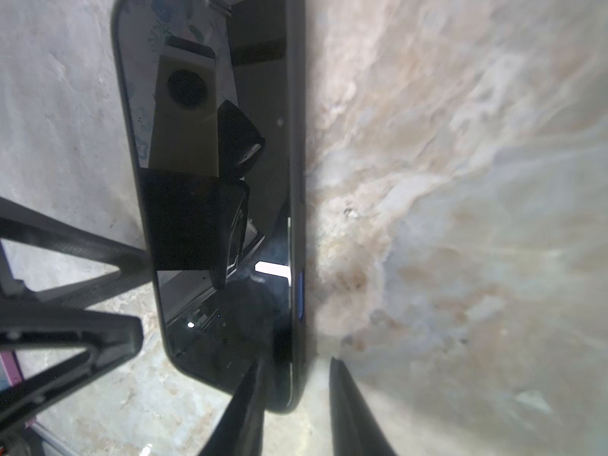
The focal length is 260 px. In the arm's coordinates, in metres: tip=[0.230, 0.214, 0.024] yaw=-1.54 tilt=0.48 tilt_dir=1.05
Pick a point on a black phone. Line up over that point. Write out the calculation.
Black phone: at (211, 64)
Spot straight below the gripper: (297, 367)
Gap right in the image ≈ -0.029 m
Gap up in the image ≈ 0.101 m
Image right, in the arm's axes = (cos(yaw), sin(yaw)) = (cos(-1.54), sin(-1.54)) = (0.031, -1.000)
Image up, in the arm's axes = (-sin(yaw), cos(yaw)) = (1.000, 0.031)
Move = gap right * image right + gap up * image up = -0.029 * (0.031, -1.000) + 0.101 * (1.000, 0.031) = (0.100, 0.032) m
Target = tip + move = (0.230, 0.214) + (0.100, 0.032) = (0.330, 0.246) m
Distance to move = sqrt(0.100^2 + 0.032^2) = 0.105 m
Lined up before the move (within 0.02 m)? 0.105 >= 0.02, so no
